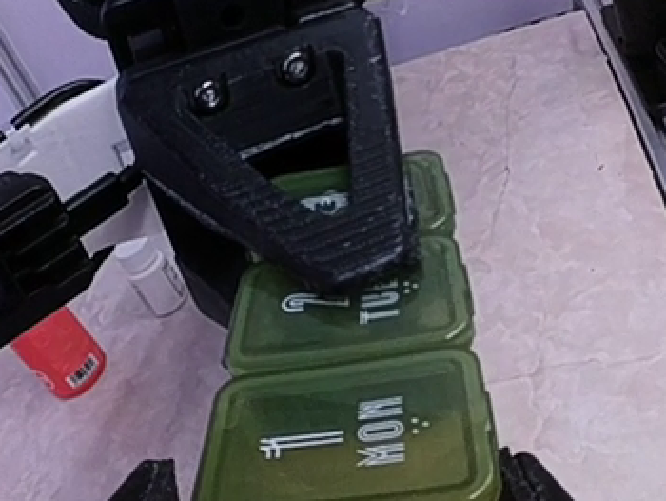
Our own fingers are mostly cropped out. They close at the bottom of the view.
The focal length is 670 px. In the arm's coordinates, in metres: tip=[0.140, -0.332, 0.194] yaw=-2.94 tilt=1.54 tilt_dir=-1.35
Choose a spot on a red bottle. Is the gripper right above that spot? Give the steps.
Red bottle: at (56, 349)
Where the gripper would land: (336, 488)
Gap right in the image ≈ -0.274 m
Gap up in the image ≈ 0.265 m
Image right, in the arm's axes = (cos(yaw), sin(yaw)) = (cos(-2.94), sin(-2.94)) = (-0.980, -0.200)
Image up, in the arm's axes = (-sin(yaw), cos(yaw)) = (0.200, -0.980)
Move = gap right × image right + gap up × image up = -0.274 × (-0.980, -0.200) + 0.265 × (0.200, -0.980) = (0.322, -0.205) m
Goal = tip + move = (0.140, -0.332) + (0.322, -0.205) = (0.462, -0.537) m
Distance to move = √(0.322² + (-0.205)²) = 0.382 m
Lined up (within 0.02 m)? 0.382 ≥ 0.02, so no
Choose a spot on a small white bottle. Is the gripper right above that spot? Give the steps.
Small white bottle: at (158, 282)
Where the gripper would land: (336, 488)
Gap right in the image ≈ -0.208 m
Gap up in the image ≈ 0.327 m
Image right, in the arm's axes = (cos(yaw), sin(yaw)) = (cos(-2.94), sin(-2.94)) = (-0.980, -0.200)
Image up, in the arm's axes = (-sin(yaw), cos(yaw)) = (0.200, -0.980)
Move = gap right × image right + gap up × image up = -0.208 × (-0.980, -0.200) + 0.327 × (0.200, -0.980) = (0.269, -0.279) m
Goal = tip + move = (0.140, -0.332) + (0.269, -0.279) = (0.409, -0.611) m
Distance to move = √(0.269² + (-0.279)²) = 0.388 m
Lined up (within 0.02 m)? 0.388 ≥ 0.02, so no
